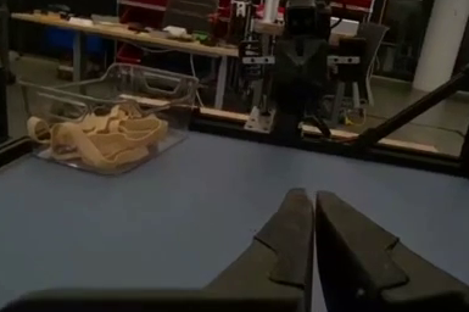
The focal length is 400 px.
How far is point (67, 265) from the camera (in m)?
0.356
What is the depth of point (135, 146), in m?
0.579
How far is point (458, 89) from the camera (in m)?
0.751
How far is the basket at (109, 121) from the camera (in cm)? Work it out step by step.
Actual size ≈ 27.1 cm
Edges: (30, 135), (192, 104)
Apparent size = √((192 − 30)² + (135 − 104)²) = 165 px
Distance = focal length × actual size ÷ apparent size = 400 × 27.1 ÷ 165 = 65.7 cm
